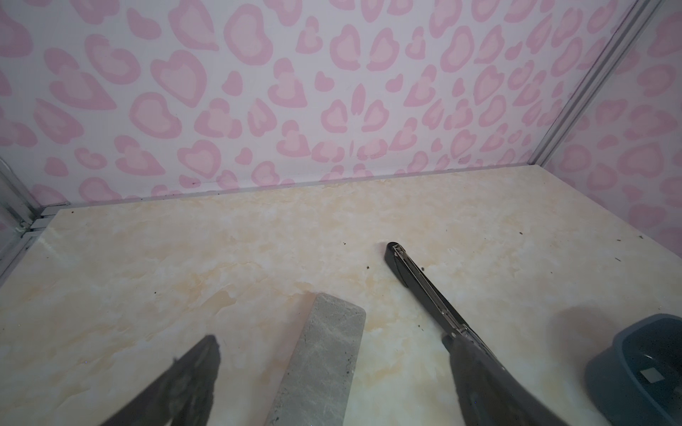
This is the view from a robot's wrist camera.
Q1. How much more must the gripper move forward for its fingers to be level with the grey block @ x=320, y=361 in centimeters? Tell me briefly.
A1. Close to 9.5 cm.

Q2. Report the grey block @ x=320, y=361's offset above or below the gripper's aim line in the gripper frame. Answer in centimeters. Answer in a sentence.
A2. Move the gripper 15.2 cm down.

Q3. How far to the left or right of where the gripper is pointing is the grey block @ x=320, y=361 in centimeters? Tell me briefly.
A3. 1.0 cm left, more or less.

